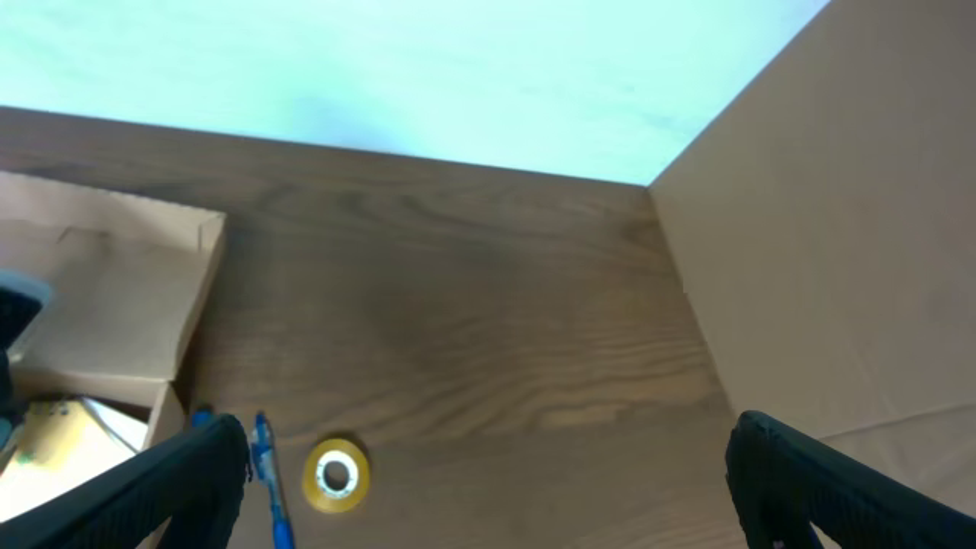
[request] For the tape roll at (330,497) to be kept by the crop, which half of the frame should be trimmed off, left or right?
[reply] Right
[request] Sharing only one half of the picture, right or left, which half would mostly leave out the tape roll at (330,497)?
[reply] Right
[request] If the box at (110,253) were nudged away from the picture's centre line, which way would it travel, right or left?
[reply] Left
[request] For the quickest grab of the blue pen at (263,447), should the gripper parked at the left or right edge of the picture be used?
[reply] Left
